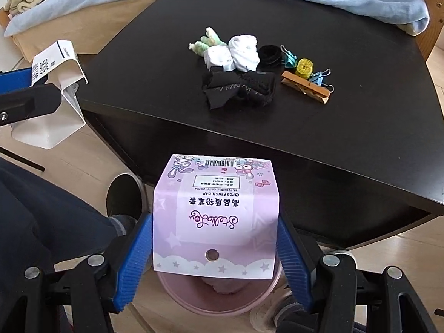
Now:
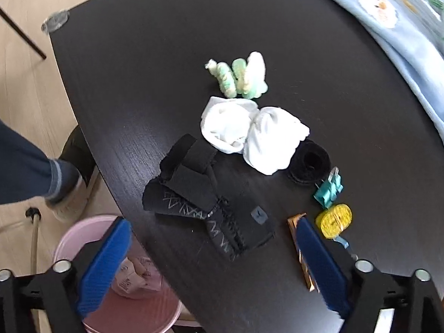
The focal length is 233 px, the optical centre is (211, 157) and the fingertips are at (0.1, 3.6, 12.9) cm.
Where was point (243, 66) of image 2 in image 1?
[206, 38]
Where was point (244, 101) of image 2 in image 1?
[219, 45]
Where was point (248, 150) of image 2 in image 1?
[236, 60]
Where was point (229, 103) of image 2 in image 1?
[214, 47]
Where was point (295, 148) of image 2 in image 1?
[257, 51]
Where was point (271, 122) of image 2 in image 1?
[237, 42]
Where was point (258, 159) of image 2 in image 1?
[243, 60]
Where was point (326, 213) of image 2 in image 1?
[296, 67]
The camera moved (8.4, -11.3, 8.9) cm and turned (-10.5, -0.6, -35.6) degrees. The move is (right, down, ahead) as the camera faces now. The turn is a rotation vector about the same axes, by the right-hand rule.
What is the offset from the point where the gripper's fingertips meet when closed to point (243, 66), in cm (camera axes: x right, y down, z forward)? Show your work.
In image 1: (206, 38)
Lens distortion: too large to triangulate
Estimated depth: about 16.2 cm
Right of the camera: about 2.4 cm
Down from the camera: about -6.7 cm
Offset = (right, down, depth) - fingertips = (2.4, -6.7, 16.2) - (0.1, 3.6, 12.9) = (2.3, -10.3, 3.3) cm
If I closed now, would that point be between the fingertips? no
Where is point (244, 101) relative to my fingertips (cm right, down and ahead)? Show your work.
In image 1: (219, 45)
Lens distortion: too large to triangulate
Estimated depth: about 14.7 cm
Right of the camera: about 2.2 cm
Down from the camera: about -3.7 cm
Offset = (right, down, depth) - fingertips = (2.2, -3.7, 14.7) - (0.1, 3.6, 12.9) = (2.1, -7.3, 1.8) cm
If I closed now, would that point be between the fingertips? no
